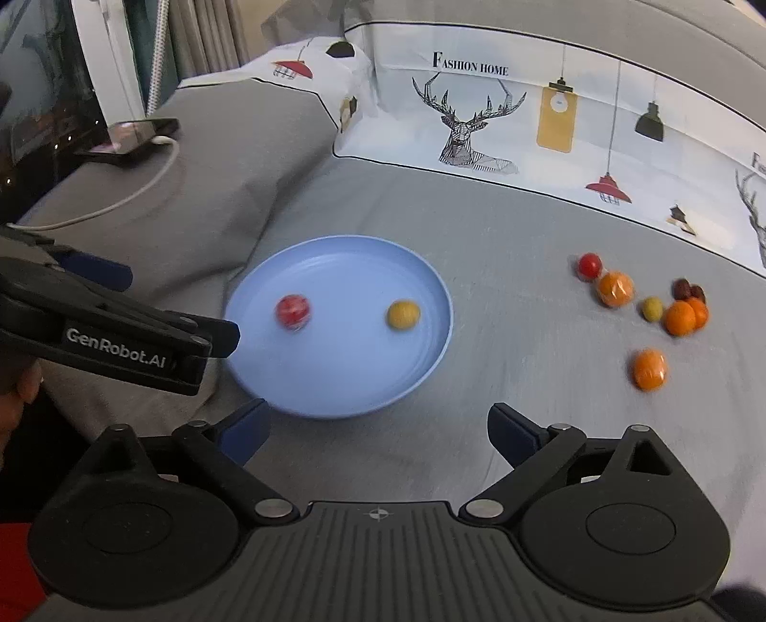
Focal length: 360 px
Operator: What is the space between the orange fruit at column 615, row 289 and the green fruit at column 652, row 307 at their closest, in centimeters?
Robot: 1.9
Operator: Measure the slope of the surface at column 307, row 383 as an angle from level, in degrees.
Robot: 7
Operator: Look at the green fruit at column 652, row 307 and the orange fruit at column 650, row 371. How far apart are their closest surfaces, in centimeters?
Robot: 5.8
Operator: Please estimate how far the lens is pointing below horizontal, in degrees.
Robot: 50
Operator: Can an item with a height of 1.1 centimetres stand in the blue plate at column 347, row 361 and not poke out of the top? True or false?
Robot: True.
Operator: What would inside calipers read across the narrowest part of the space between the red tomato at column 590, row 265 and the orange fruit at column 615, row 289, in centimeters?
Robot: 1.6
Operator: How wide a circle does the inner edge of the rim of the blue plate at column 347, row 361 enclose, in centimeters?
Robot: 19.0
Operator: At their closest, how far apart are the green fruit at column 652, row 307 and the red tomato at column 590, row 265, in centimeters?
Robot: 6.0
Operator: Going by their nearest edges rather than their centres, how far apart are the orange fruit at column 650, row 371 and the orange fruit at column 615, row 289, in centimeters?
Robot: 6.1
